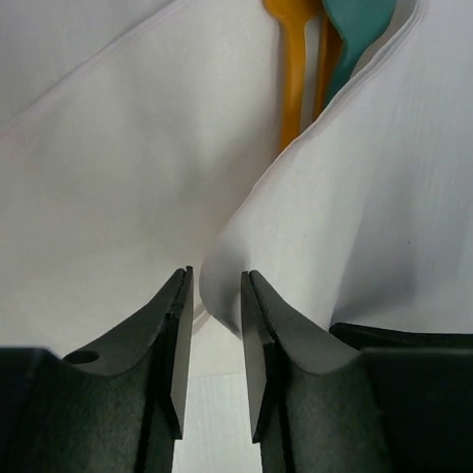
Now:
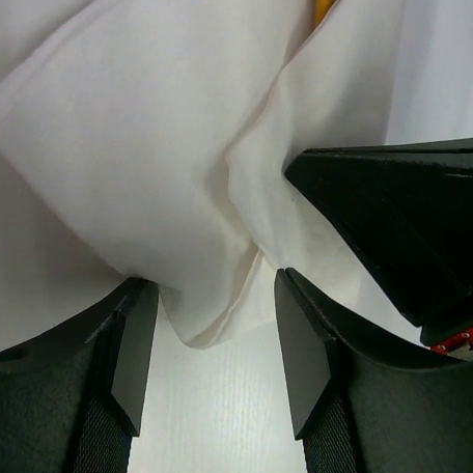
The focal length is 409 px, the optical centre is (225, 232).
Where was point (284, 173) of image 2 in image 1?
moved
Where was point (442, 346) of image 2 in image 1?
moved
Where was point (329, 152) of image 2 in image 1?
moved
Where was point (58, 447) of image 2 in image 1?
on the gripper
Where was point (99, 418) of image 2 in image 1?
on the gripper
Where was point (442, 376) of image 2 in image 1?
on the gripper
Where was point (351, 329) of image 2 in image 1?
on the gripper
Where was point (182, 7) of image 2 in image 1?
[161, 156]
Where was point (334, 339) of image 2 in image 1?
on the gripper
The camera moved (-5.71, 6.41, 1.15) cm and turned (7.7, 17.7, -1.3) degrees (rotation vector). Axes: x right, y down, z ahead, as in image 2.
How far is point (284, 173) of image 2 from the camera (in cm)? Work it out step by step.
In image 1: it moved, so can't triangulate
Depth ≈ 17.3 cm
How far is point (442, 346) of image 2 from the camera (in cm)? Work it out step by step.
In image 1: it moved, so can't triangulate
Depth ≈ 14.3 cm
